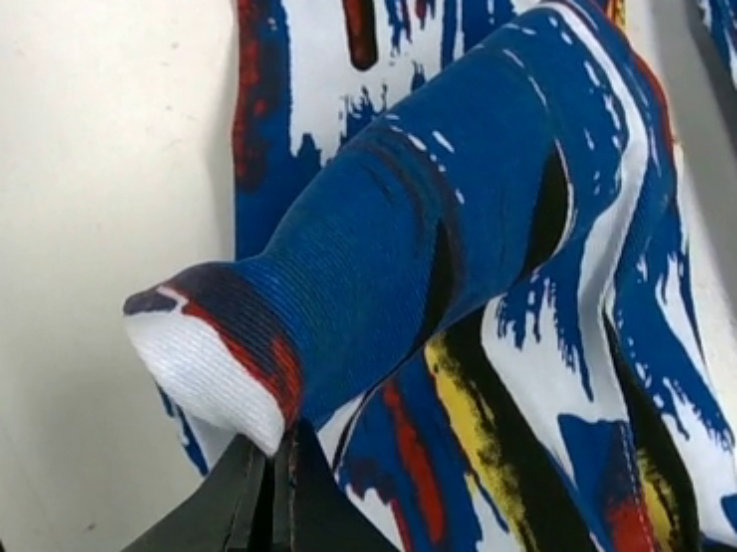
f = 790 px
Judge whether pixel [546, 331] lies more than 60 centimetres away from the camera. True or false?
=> false
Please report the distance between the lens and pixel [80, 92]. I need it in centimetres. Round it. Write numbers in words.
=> twenty-nine centimetres
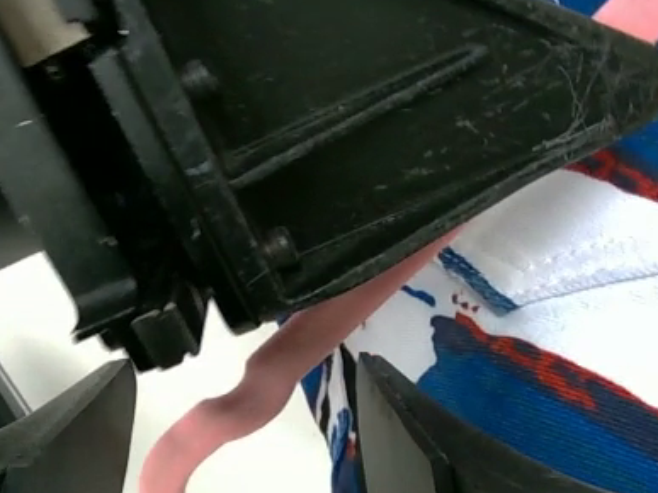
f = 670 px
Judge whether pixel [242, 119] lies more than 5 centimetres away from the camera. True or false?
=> true
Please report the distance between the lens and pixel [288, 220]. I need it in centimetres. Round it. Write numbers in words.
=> twelve centimetres
